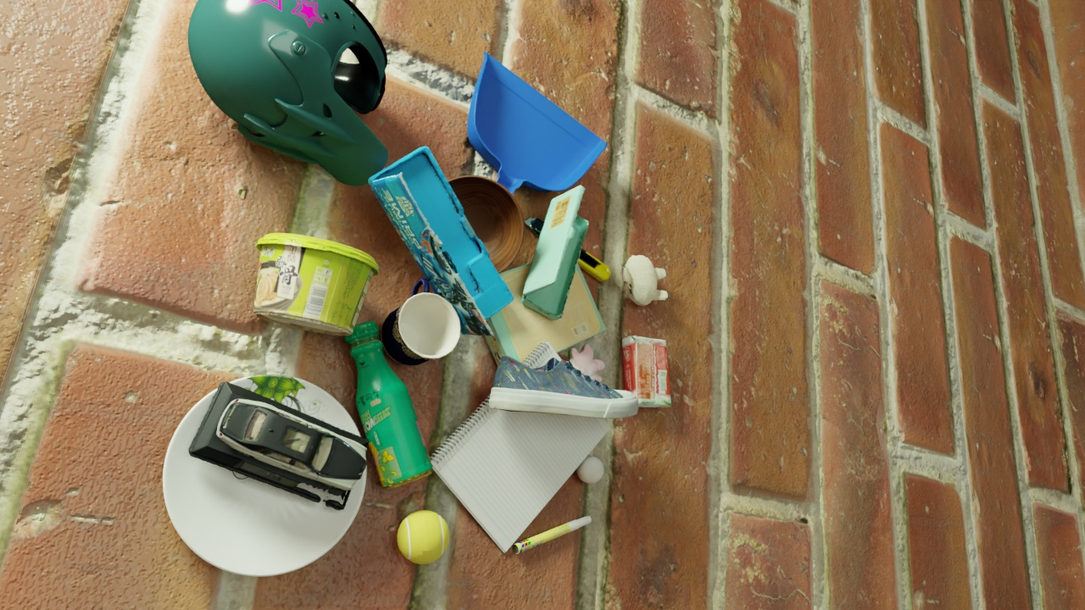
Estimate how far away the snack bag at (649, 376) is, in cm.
126.4
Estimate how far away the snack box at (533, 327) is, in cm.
117.2
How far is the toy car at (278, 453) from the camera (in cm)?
88.4
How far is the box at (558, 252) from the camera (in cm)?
114.5
